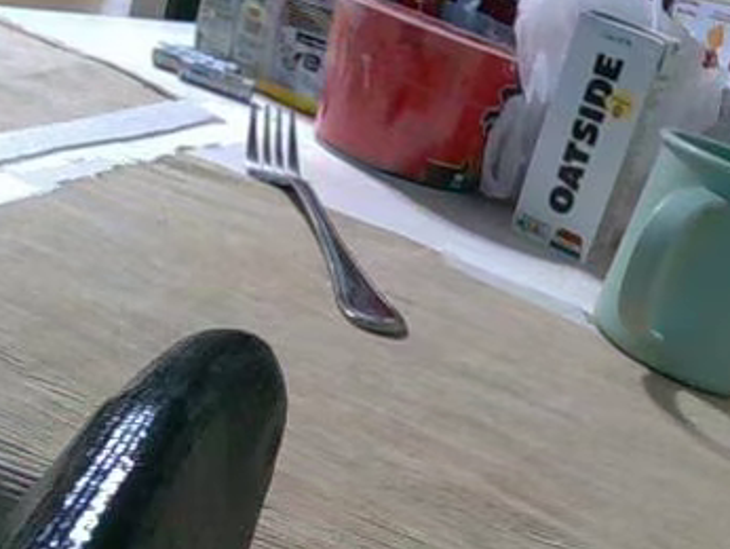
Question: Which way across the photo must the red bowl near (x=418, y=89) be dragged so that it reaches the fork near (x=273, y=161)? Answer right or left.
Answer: left

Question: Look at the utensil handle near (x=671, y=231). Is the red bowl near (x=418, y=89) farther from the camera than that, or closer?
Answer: farther

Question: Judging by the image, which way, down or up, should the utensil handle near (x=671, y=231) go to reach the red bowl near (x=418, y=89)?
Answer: up

